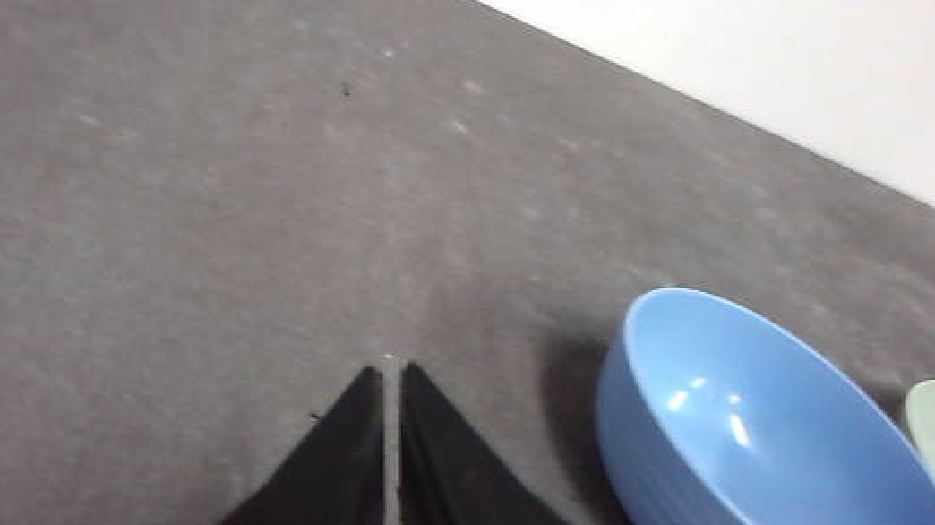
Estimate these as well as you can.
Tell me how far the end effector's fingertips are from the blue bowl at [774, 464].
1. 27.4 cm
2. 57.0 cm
1
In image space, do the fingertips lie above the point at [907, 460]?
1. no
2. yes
2
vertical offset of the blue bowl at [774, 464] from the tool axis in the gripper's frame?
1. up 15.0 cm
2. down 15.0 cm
2
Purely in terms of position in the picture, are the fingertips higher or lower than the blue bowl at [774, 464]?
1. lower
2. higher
2
